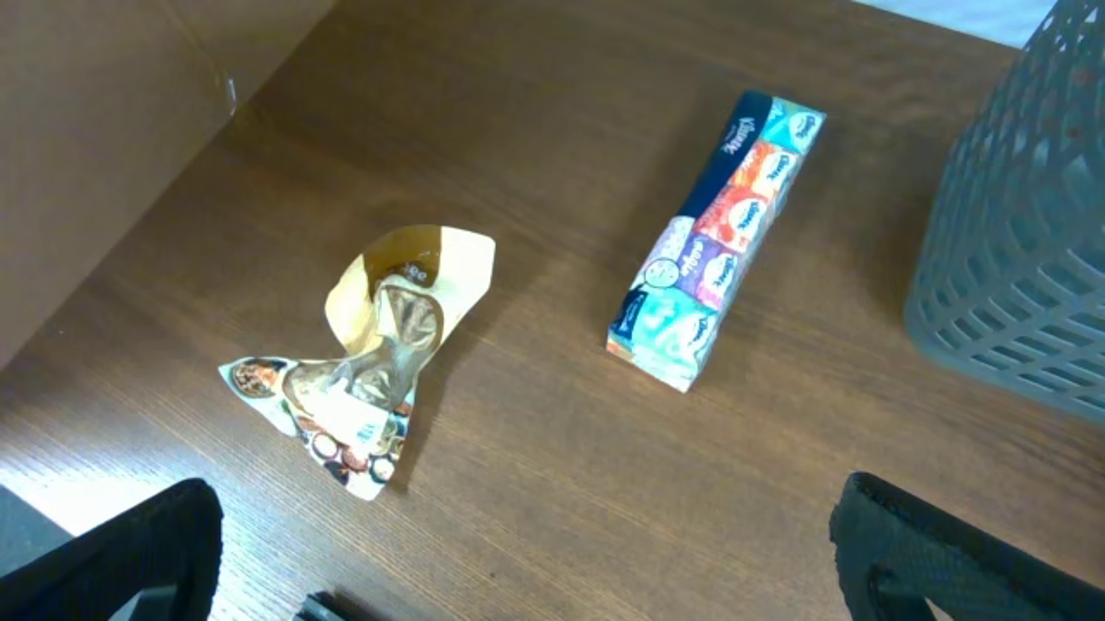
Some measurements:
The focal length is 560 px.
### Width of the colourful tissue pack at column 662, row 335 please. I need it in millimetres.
My estimate is 65 millimetres.

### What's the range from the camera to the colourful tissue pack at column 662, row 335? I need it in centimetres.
Approximately 40.0 centimetres.

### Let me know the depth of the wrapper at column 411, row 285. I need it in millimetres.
The depth is 439 millimetres.

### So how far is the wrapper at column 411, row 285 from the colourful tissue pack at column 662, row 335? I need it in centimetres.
Just about 19.6 centimetres.

